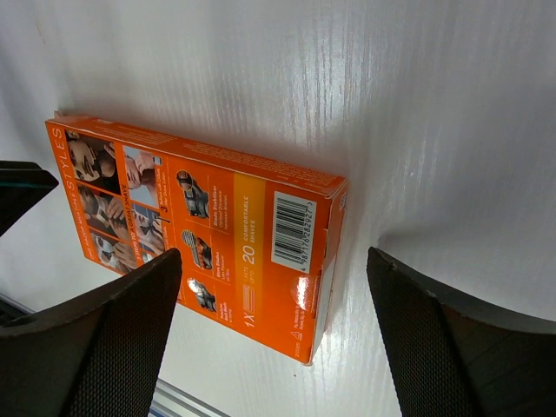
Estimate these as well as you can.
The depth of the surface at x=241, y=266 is 163 millimetres.
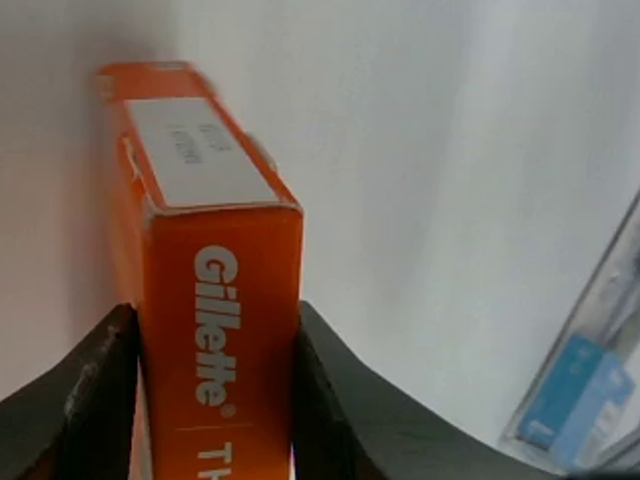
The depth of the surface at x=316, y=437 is 89 millimetres.
